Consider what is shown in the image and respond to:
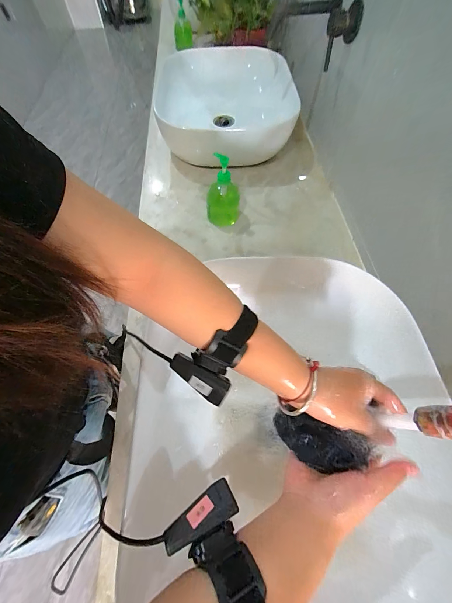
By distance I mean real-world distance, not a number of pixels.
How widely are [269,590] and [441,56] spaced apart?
3.158ft

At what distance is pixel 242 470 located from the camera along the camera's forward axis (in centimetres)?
40.0

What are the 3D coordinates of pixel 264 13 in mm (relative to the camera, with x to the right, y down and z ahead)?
(106, -804, 659)

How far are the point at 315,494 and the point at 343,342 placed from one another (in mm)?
259

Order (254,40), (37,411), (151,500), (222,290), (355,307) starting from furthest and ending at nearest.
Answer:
(254,40)
(355,307)
(151,500)
(37,411)
(222,290)

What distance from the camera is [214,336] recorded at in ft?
0.869

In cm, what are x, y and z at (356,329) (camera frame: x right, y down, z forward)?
(21.6, 4.1, 46.3)

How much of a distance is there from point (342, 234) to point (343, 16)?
1.506 ft

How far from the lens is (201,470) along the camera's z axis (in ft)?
1.275

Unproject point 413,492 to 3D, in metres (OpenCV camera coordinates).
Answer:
(0.239, 0.242, 0.382)

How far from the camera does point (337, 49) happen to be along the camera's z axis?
58.6cm

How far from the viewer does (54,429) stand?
29.9 cm

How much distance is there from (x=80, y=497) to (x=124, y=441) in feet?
0.292

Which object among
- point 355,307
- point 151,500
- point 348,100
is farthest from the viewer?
point 348,100

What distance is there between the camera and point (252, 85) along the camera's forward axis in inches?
30.53

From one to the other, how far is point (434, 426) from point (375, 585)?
0.240m

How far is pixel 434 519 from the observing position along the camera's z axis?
0.359 meters

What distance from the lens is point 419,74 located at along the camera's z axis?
61.9 centimetres

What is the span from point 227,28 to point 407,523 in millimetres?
1261

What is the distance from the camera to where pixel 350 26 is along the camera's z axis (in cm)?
53.6

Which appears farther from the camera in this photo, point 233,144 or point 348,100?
point 348,100

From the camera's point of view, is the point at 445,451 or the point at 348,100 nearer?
the point at 445,451

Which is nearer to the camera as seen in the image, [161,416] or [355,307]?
[161,416]
